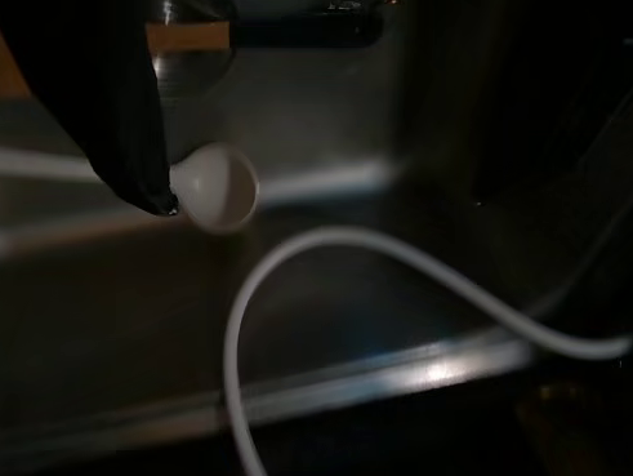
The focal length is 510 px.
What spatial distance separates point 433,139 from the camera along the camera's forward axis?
18.77 inches

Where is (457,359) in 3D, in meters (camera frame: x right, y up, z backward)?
(0.112, -0.098, -0.410)

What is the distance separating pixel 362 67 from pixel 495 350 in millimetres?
257

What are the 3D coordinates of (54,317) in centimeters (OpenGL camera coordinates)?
(-22.7, -6.9, -42.1)

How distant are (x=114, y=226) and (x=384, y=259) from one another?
254mm

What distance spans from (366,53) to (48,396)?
379mm

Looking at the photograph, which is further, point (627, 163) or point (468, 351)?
point (468, 351)

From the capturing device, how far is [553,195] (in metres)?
0.360

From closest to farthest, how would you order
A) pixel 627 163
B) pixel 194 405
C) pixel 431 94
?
1. pixel 627 163
2. pixel 194 405
3. pixel 431 94

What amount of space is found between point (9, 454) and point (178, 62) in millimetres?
328

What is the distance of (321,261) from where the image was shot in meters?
0.470

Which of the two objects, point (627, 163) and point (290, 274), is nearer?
point (627, 163)

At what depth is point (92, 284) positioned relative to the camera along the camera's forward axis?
1.455 feet

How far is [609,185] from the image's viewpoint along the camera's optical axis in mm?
317

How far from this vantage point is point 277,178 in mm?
507

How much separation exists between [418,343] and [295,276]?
12.3 centimetres

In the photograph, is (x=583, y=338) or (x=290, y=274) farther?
(x=290, y=274)

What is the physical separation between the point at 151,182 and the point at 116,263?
0.396 m

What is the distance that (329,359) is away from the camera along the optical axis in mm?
409

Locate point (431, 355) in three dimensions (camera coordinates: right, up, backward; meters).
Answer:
(0.092, -0.095, -0.411)

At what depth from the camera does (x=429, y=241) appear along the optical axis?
0.449 meters

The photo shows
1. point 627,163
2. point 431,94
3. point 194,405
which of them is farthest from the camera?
point 431,94

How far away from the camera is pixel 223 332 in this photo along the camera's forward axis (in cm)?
42.0
